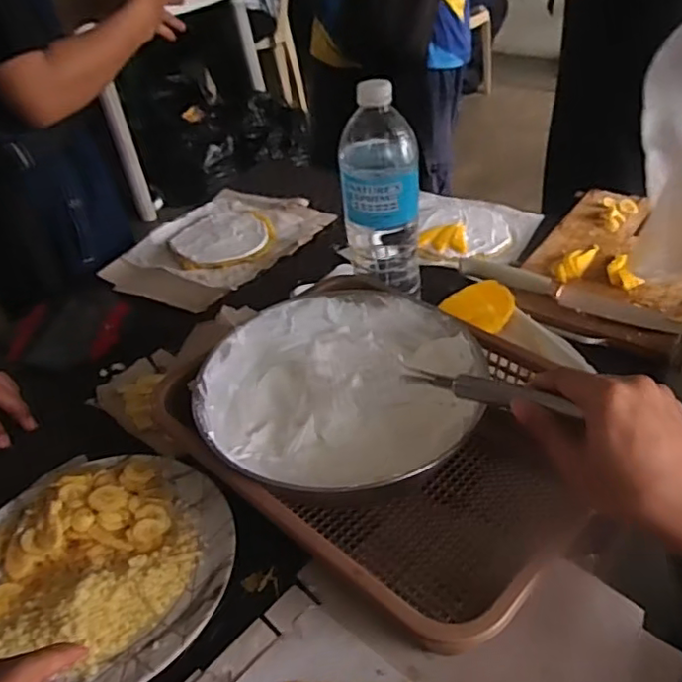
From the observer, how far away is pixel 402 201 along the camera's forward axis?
0.601 m

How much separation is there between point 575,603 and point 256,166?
226.1 centimetres

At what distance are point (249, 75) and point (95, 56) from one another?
177.0cm

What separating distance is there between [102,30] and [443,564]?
28.83 inches

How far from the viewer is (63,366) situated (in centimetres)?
69.3

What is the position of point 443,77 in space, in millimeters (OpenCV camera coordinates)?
(219, -542, 1301)

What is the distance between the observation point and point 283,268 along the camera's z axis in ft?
2.632

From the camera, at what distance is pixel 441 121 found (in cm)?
135.6

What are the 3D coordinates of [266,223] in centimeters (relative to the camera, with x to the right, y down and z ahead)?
(-10.1, -16.1, 88.0)

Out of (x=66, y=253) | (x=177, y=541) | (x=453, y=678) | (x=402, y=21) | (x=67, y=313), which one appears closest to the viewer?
(x=453, y=678)

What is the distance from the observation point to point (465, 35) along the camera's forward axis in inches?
50.83

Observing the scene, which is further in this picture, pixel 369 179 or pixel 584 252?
pixel 584 252

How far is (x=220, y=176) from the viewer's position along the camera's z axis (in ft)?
7.439

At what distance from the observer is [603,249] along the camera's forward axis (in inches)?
29.22

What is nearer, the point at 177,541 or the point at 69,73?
the point at 177,541

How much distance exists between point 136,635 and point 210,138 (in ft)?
6.670

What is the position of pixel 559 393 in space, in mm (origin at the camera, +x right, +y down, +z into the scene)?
(140, 34, 370)

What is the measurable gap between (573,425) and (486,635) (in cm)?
13.7

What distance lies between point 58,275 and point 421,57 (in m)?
0.827

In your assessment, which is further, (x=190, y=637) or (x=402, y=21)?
(x=402, y=21)

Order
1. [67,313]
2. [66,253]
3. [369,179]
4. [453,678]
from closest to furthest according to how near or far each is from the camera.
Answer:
1. [453,678]
2. [369,179]
3. [67,313]
4. [66,253]

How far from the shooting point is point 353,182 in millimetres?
599

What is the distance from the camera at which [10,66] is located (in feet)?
2.239
